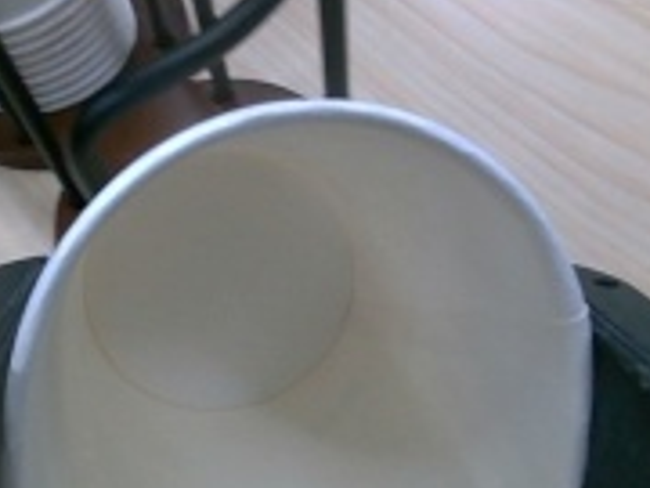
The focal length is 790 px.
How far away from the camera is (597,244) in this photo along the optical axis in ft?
0.854

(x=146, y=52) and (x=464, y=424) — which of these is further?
(x=146, y=52)

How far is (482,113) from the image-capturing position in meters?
0.287

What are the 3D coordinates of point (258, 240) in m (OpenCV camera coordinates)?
(-0.012, -0.001, 0.138)

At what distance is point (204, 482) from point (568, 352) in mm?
64

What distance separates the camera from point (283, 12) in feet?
1.040

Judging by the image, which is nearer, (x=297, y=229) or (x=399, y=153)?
(x=399, y=153)

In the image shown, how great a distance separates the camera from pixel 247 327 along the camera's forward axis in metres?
0.148

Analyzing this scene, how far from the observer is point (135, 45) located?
0.980 ft

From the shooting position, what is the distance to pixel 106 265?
0.430ft

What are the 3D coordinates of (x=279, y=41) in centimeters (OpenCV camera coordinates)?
(-1.9, -7.9, 31.0)

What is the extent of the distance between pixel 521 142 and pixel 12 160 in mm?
183

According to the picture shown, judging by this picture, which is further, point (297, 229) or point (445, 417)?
point (297, 229)

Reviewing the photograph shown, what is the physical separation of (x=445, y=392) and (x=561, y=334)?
2.8cm

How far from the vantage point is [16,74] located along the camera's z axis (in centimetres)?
21.2

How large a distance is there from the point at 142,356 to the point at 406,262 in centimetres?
5.7

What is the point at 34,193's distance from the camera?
0.283 meters

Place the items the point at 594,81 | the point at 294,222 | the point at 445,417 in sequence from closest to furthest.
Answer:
the point at 445,417, the point at 294,222, the point at 594,81

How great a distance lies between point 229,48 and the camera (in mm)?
144

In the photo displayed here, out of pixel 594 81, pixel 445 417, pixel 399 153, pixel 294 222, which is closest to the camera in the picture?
pixel 399 153

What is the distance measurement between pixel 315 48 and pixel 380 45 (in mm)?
25

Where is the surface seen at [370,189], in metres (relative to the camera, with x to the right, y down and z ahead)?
(0.006, -0.007, 0.106)

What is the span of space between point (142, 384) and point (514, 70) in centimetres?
20.1
